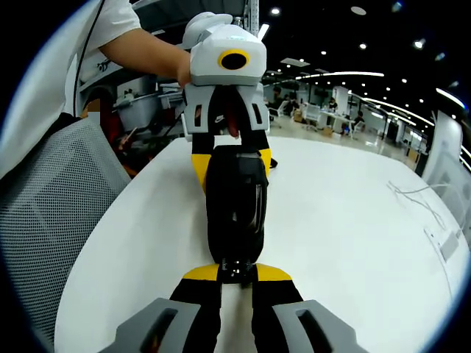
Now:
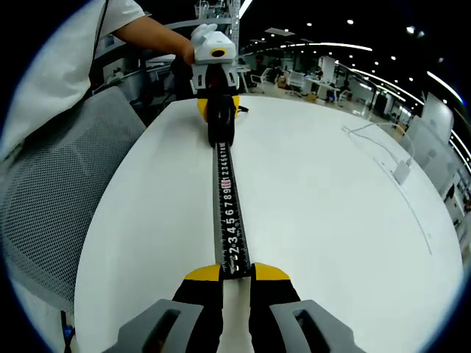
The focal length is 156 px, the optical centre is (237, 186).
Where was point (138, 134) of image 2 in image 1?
[120, 187]
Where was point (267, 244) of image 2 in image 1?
out of view
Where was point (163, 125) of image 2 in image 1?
[151, 179]
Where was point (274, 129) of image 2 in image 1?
[313, 203]
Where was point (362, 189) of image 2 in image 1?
out of view
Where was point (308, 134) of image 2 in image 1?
[358, 209]
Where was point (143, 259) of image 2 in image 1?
out of view
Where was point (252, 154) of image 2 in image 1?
hidden
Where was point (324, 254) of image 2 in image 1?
out of view
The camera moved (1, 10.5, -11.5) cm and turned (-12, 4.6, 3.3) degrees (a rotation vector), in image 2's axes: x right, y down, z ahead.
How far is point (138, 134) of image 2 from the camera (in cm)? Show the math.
Same point in image 1: (120, 187)
Lens distortion: too large to triangulate
Depth by eye ~ 33.5 cm
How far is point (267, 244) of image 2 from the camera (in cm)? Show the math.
Same point in image 1: out of view, so can't triangulate
Depth by eye ~ 14.4 cm
